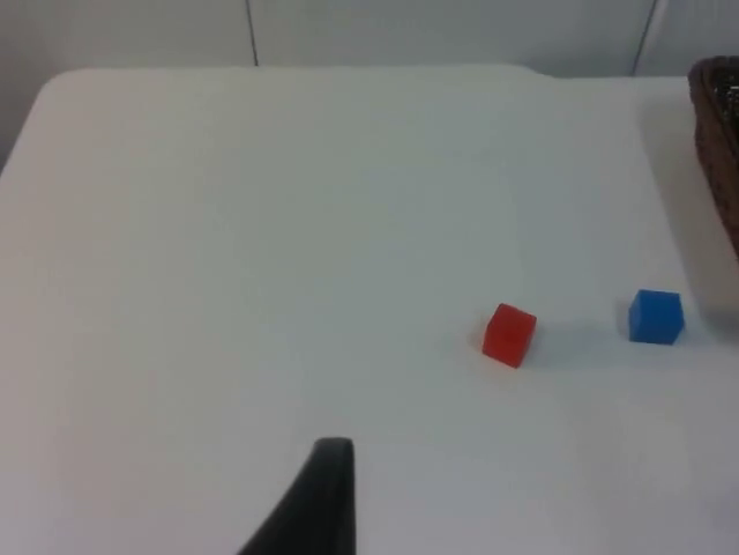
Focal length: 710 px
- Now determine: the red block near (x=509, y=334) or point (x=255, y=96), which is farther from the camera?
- It's point (x=255, y=96).
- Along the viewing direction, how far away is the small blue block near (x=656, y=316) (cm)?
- Depth: 50.2 centimetres.
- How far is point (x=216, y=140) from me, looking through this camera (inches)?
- Point (x=216, y=140) sits about 26.2 inches away.
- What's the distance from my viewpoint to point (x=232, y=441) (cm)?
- 47.0 centimetres.
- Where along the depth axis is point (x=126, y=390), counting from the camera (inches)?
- Around 19.4 inches.
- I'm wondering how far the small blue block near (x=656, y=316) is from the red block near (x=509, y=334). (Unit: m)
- Around 0.106 metres, point to point.
